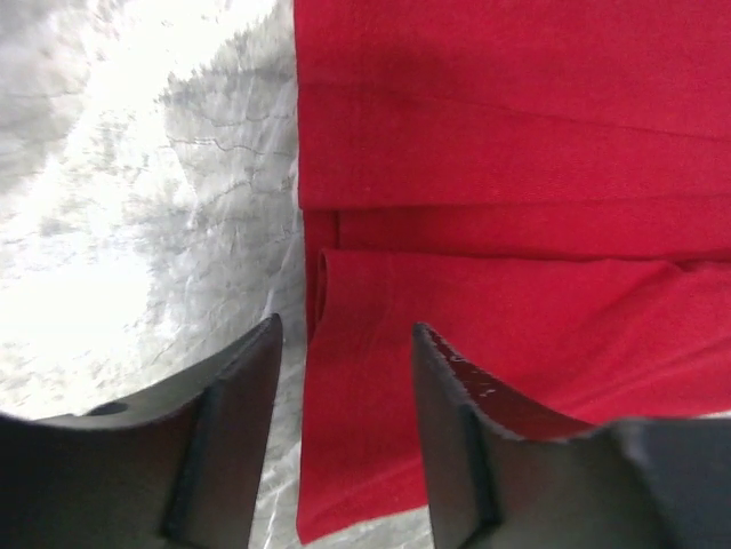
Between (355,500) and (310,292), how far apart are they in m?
0.101

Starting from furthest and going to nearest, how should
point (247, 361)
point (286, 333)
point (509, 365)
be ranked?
point (509, 365), point (286, 333), point (247, 361)

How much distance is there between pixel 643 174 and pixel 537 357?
3.49 inches

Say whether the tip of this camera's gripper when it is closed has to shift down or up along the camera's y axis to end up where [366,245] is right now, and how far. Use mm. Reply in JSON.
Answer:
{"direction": "up", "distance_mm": 29}

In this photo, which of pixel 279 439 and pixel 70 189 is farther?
pixel 279 439

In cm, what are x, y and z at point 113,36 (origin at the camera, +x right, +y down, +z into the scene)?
(-7.0, -6.7, 12.4)

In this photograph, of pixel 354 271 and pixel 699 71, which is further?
pixel 699 71

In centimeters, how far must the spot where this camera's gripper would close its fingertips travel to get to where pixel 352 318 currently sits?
1.1

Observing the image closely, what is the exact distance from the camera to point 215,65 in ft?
0.438

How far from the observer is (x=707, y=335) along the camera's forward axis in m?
0.209

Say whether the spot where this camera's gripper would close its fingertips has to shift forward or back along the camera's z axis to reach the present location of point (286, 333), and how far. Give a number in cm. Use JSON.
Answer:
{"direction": "forward", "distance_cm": 2.0}

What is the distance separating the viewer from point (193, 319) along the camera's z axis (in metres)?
0.157

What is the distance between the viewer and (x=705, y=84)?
0.180 metres

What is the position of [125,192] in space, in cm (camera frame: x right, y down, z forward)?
(-7.4, -2.6, 13.7)

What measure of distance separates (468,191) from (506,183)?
0.016 meters

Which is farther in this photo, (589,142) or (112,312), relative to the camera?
(589,142)

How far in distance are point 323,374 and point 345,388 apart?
0.43 inches

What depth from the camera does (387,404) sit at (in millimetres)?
182

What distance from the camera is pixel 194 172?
14.1 cm

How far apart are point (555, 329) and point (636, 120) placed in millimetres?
90

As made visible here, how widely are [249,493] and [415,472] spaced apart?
4.27 inches

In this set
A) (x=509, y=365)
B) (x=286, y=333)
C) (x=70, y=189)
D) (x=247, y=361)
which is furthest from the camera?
(x=509, y=365)

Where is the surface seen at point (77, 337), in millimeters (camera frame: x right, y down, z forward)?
(-95, 20, 147)

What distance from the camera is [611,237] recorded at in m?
0.193

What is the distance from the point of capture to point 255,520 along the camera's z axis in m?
0.195

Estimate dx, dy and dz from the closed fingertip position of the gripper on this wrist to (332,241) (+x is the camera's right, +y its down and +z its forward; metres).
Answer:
(-0.005, -0.030, 0.010)

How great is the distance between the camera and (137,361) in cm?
15.6
